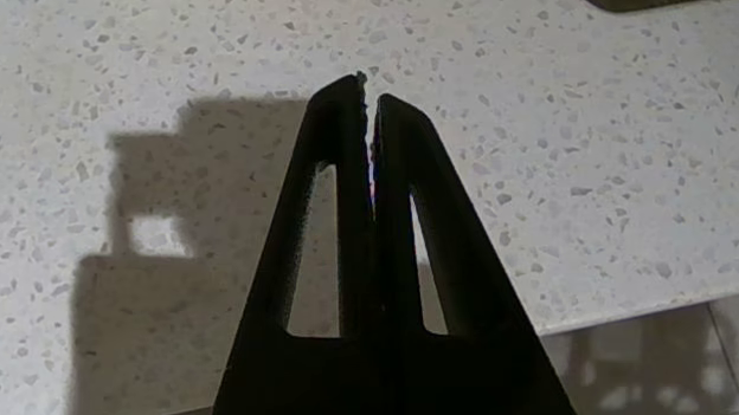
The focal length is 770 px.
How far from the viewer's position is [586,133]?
0.870ft

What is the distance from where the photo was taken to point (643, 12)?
0.28 m

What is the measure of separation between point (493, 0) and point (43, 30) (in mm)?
159

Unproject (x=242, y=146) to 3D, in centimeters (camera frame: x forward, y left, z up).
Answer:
(25.1, 4.2, 2.0)

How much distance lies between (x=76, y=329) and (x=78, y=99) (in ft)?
0.25

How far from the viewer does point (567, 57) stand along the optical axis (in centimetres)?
27.2

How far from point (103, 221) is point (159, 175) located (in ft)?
0.07

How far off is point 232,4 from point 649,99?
147mm

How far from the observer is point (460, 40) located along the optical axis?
269 mm

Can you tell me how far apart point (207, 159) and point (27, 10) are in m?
0.09

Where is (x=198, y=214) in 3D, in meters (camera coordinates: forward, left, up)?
(0.243, 0.055, -0.002)

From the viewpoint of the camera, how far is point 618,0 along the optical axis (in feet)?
0.92

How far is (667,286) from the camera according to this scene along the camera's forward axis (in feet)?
0.83

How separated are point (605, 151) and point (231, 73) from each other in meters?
0.13

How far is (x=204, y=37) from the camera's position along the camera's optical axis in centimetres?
25.9

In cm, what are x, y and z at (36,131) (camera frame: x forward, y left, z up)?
(24.4, 11.1, 2.5)

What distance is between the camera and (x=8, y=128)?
0.799 feet

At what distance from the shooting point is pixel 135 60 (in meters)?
0.25
